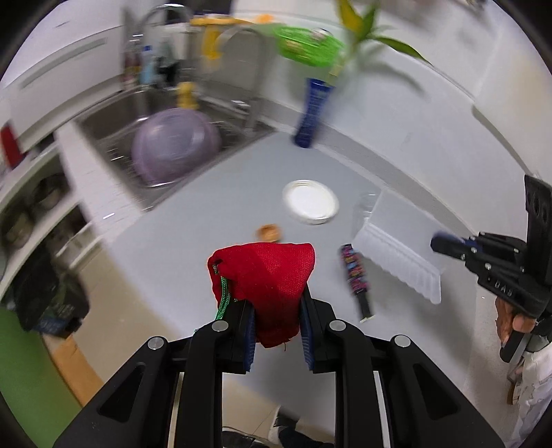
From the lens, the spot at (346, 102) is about 42.7 centimeters away.
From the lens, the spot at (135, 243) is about 27.3 centimeters away.
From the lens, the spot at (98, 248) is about 25.2 centimeters away.
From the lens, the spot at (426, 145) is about 37.5 centimeters away.
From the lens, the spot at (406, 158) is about 42.9 centimeters away.
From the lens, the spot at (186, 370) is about 4.9 centimeters away.
